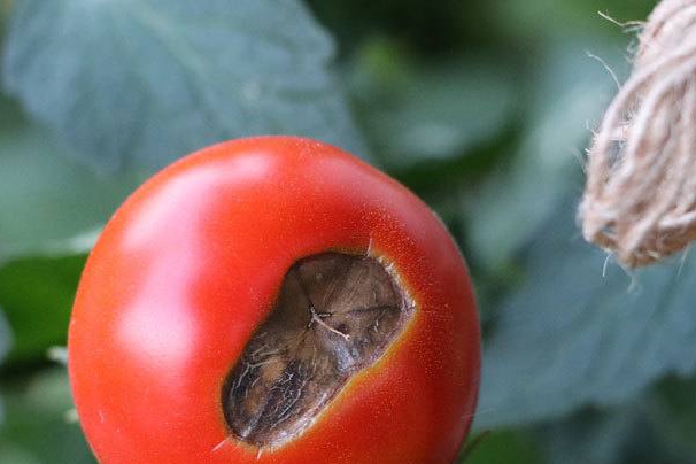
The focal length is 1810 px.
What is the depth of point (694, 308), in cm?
30.6
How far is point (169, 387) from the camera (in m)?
0.210
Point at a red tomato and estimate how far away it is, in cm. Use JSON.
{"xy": [272, 347], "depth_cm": 21.4}
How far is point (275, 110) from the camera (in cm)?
30.3
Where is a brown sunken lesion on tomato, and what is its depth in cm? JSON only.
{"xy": [311, 345], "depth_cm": 21.4}
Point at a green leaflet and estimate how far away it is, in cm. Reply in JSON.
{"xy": [640, 310], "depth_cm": 31.3}
